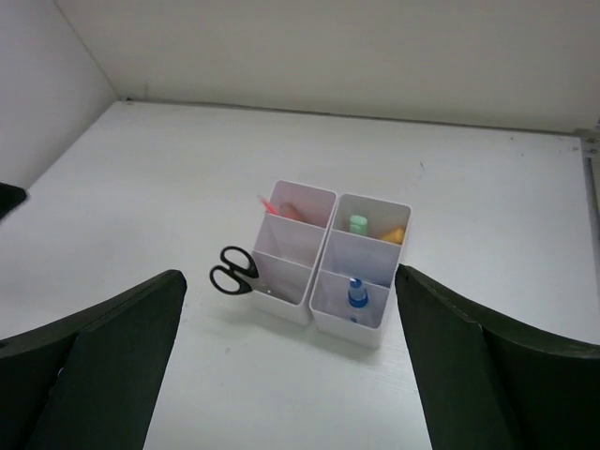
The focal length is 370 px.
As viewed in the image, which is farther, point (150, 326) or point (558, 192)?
point (558, 192)

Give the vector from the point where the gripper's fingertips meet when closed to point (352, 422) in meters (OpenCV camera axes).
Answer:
(0.067, 0.218, 0.298)

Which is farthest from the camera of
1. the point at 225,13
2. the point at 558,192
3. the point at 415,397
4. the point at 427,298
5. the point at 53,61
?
the point at 53,61

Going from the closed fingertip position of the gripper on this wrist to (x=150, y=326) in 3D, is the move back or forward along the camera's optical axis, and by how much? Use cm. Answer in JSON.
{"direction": "back", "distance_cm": 3.3}

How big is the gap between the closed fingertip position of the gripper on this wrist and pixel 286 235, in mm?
391

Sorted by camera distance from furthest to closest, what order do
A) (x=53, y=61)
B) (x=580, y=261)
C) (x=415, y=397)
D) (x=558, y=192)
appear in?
1. (x=53, y=61)
2. (x=558, y=192)
3. (x=580, y=261)
4. (x=415, y=397)

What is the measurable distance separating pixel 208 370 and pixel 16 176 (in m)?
0.69

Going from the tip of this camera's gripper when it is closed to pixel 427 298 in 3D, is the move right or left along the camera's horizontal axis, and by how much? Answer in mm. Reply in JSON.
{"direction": "right", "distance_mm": 43}

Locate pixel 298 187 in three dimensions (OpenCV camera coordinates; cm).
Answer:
(-0.5, -5.5, 52.0)

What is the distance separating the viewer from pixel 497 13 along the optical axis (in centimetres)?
57.2

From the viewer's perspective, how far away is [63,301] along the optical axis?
628 millimetres

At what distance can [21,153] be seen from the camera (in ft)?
2.74

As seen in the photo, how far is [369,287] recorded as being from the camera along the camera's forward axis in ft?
1.51

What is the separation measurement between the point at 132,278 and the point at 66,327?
0.60m

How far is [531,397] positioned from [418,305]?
5.9cm

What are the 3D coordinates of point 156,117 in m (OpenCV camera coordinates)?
(-0.366, -0.276, 0.926)

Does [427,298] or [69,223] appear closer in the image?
[427,298]

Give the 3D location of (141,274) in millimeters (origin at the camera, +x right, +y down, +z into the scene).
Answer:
(-277, 80, 635)

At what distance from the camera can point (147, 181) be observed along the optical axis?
0.78m

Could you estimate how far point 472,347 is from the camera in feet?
0.27

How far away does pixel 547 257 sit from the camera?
0.54m

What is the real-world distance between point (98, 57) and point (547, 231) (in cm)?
108.5

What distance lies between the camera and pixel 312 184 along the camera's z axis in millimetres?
698

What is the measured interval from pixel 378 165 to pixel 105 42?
2.444 feet

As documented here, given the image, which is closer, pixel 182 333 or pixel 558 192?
pixel 182 333

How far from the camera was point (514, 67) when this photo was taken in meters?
0.63

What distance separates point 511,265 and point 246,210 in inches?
17.46
